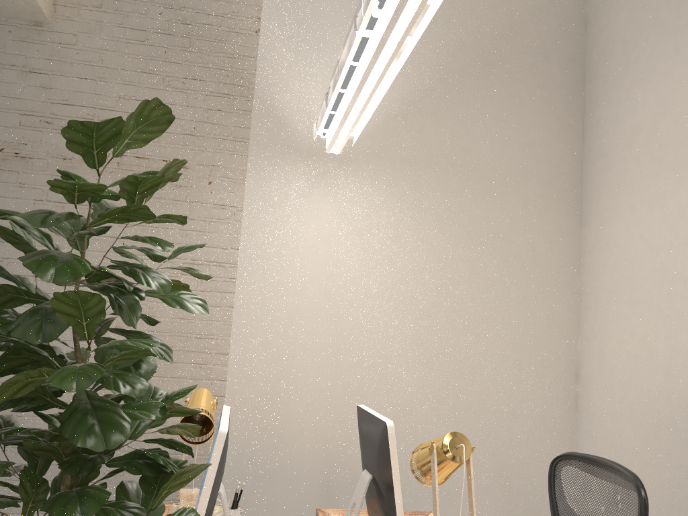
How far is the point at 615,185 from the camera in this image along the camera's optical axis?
325 centimetres

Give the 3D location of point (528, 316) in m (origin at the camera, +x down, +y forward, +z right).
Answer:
(0.28, 3.42, 1.06)

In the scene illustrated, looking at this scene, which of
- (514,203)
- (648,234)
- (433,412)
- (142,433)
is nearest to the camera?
(142,433)

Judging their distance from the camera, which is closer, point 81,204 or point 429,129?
point 81,204

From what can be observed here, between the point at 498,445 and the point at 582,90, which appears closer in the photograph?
the point at 498,445

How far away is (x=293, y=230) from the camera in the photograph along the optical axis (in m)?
3.23

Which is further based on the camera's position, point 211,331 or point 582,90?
point 582,90

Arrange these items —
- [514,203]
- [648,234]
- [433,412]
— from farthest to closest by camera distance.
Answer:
[514,203] → [433,412] → [648,234]

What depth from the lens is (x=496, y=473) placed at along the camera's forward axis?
3280 mm

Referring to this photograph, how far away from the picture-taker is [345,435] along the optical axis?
3156 millimetres

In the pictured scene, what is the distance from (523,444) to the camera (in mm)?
3326

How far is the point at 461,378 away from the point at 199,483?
149 centimetres

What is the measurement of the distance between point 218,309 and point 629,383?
2120 mm

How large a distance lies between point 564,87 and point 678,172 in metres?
1.08

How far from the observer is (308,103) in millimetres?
3319

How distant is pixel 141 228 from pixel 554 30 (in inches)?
107

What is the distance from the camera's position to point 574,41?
367 centimetres

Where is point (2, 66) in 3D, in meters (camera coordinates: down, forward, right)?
(-1.03, 3.05, -1.75)

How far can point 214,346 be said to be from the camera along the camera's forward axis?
3.09m

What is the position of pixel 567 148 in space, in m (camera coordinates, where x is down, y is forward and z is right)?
(-0.71, 3.58, 1.34)

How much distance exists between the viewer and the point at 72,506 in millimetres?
759

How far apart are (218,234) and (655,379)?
2.27 m

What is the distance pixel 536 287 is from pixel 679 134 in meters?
1.09
